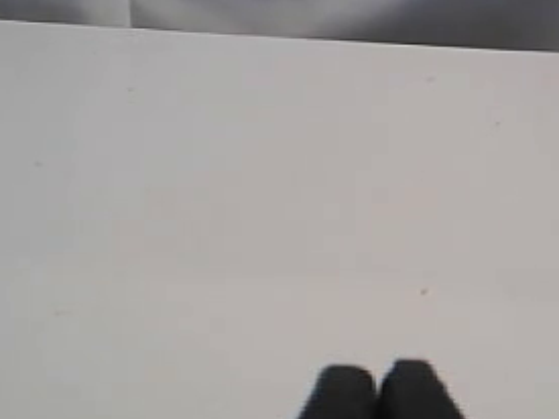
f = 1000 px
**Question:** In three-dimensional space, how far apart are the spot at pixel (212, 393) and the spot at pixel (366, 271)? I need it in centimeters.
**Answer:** 9.9 cm.

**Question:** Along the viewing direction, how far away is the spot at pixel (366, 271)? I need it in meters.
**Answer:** 0.446 m.

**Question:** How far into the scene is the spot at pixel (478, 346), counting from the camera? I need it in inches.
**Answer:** 15.8 in.

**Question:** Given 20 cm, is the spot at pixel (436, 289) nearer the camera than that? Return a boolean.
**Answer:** False

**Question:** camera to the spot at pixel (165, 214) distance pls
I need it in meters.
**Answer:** 0.488 m.

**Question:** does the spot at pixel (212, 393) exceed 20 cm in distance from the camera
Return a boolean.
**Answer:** True

